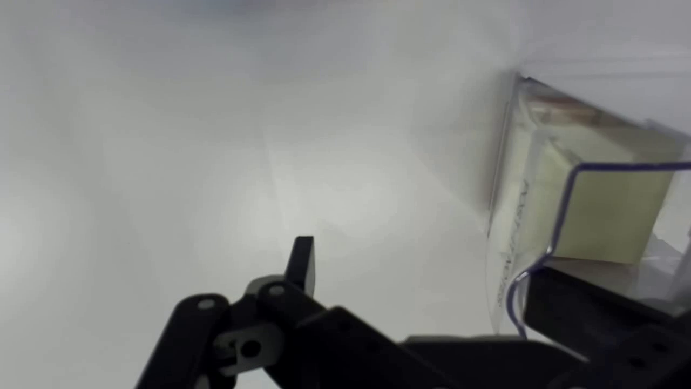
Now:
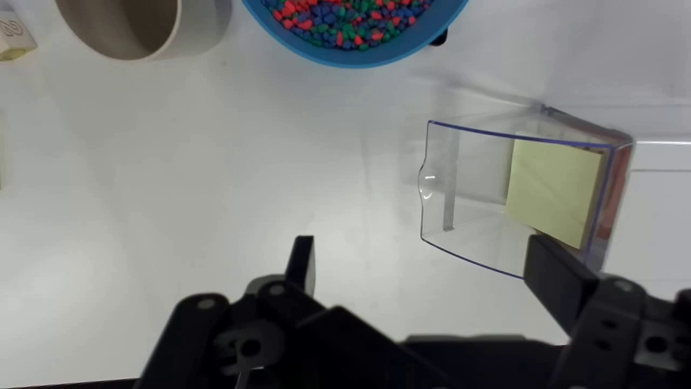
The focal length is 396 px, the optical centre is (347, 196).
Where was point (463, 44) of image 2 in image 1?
out of view
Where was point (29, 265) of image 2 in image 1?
out of view
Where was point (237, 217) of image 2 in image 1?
[80, 242]
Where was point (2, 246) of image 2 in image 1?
out of view
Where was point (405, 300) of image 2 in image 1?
hidden
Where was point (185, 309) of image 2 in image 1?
on the gripper
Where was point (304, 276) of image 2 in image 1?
on the gripper
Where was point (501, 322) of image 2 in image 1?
hidden
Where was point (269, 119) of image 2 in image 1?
[104, 92]
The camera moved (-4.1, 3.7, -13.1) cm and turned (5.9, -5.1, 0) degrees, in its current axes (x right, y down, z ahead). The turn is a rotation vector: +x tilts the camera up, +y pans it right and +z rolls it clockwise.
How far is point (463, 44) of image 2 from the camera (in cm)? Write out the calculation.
In image 1: out of view, so can't triangulate
Depth by eye ~ 33.1 cm
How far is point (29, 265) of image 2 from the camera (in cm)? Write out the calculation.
In image 1: out of view, so can't triangulate
Depth by eye ~ 43.9 cm
